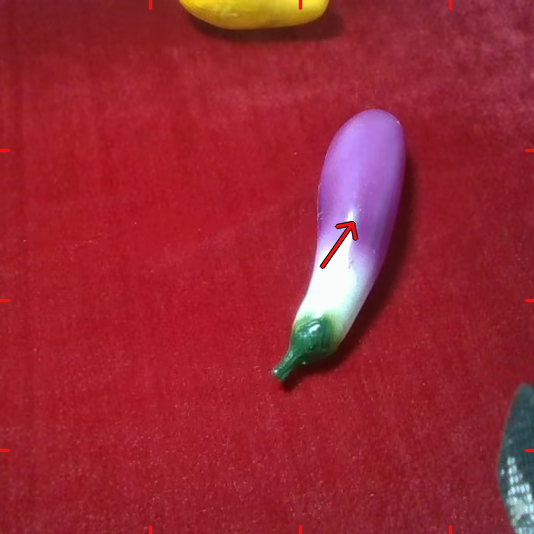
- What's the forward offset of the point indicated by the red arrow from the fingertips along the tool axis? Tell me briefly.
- 237 mm from the fingertips.
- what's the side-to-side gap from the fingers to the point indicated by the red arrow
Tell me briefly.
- Should be 94 mm right.
